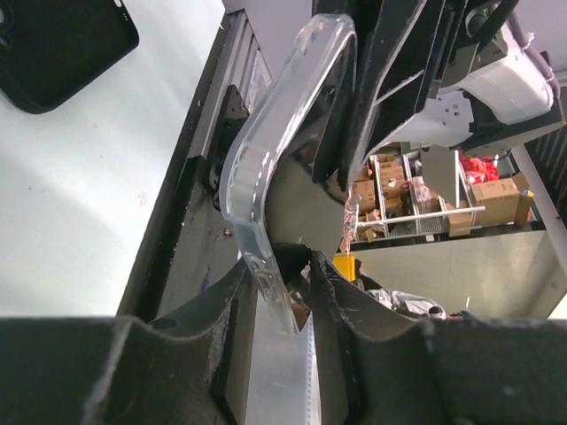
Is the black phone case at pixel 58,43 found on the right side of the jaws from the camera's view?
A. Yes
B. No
B
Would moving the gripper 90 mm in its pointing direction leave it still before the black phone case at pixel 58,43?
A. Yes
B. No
A
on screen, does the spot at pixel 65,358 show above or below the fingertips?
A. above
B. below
B
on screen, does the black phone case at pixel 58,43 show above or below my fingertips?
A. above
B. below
A
